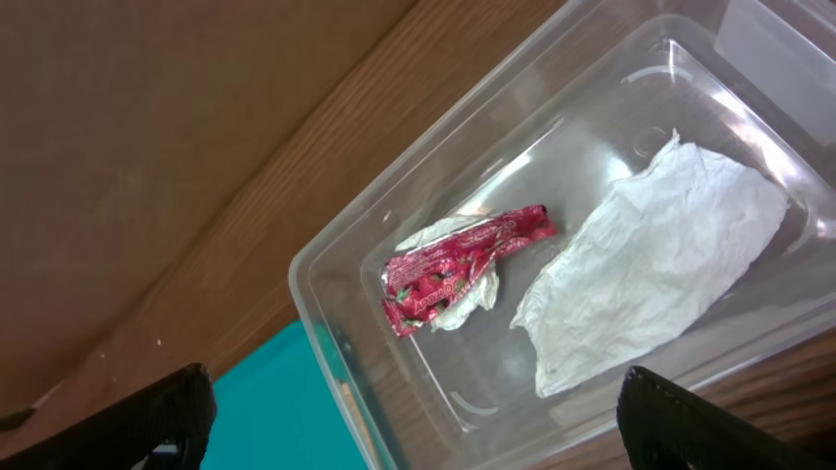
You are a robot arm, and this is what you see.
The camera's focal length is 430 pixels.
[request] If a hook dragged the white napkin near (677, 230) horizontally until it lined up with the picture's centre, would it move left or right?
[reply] Left.
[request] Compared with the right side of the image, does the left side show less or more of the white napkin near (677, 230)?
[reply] Less.
